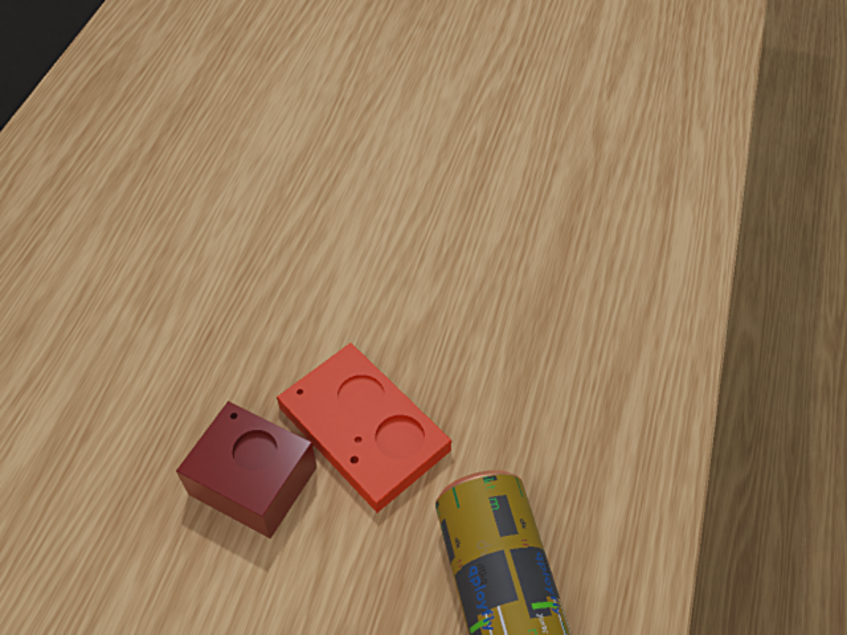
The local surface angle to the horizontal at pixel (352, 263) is 0 deg.
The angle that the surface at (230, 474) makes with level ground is 0 deg.
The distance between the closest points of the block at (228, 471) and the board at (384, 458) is 0.8 centimetres.
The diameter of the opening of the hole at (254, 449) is 2.7 centimetres.
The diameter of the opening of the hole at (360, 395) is 3.0 centimetres.
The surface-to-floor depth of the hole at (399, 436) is 0.5 centimetres.
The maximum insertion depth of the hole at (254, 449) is 0.5 centimetres.
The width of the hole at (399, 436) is 3.1 centimetres.
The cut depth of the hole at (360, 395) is 0.3 centimetres.
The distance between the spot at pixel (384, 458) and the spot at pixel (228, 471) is 9.4 centimetres.
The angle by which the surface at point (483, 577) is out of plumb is 59 deg.
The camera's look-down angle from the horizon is 56 deg.
